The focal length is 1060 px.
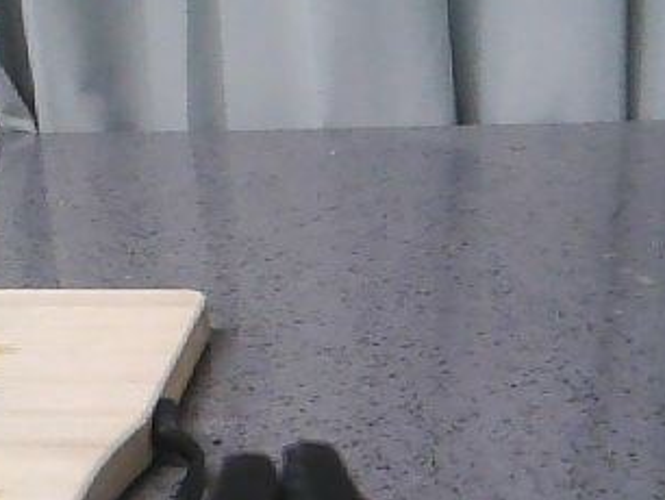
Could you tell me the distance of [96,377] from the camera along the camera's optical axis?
344 mm

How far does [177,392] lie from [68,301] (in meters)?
0.073

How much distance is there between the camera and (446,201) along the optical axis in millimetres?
561

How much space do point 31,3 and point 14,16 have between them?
0.97 inches

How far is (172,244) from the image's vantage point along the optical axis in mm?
515

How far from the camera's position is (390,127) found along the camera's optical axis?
715 millimetres

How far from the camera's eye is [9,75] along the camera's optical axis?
2.387 feet

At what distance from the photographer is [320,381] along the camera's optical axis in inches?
14.73

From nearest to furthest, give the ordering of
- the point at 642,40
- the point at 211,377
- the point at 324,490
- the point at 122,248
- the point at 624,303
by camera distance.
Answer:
the point at 324,490 < the point at 211,377 < the point at 624,303 < the point at 122,248 < the point at 642,40

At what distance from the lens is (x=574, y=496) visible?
304mm

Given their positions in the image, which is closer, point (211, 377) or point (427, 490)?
point (427, 490)

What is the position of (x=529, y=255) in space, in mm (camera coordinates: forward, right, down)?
(482, 88, 2)

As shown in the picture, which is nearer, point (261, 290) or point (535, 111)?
point (261, 290)

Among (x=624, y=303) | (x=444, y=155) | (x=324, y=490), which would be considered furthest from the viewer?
(x=444, y=155)

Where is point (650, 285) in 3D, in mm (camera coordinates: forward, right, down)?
(445, 131, 15)

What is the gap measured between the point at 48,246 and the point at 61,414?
212 mm

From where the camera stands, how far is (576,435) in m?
0.334

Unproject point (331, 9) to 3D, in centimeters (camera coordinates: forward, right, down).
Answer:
(69.3, -0.1, -15.7)

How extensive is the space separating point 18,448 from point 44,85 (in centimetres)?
46.8

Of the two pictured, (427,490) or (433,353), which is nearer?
(427,490)

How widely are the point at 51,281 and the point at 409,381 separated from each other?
0.612 ft

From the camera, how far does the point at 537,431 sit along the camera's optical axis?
1.108ft

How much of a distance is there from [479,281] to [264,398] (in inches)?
5.20
